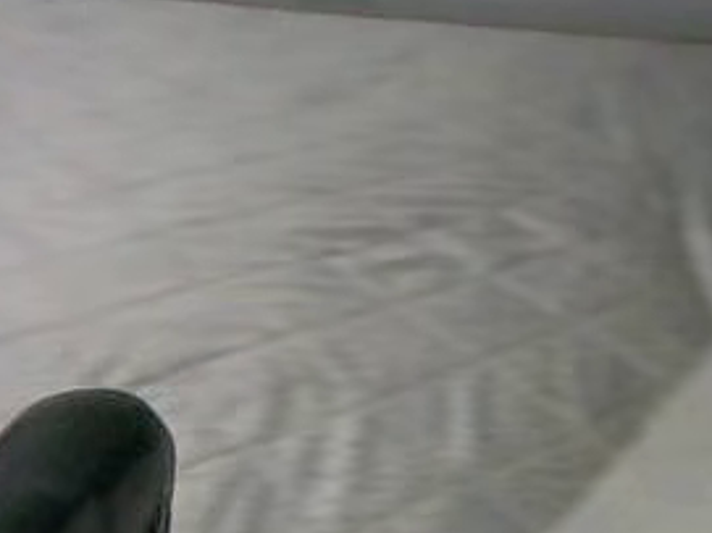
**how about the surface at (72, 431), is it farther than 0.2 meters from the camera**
no

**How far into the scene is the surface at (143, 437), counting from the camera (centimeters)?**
9.4 centimeters from the camera.

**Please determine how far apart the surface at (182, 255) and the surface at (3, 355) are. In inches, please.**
Around 6.8 inches, point to point.

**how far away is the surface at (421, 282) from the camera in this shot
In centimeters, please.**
Around 84.2 centimeters.

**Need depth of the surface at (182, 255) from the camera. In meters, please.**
It's 0.868 meters away.

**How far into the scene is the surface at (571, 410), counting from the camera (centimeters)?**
Its depth is about 70.0 centimeters.

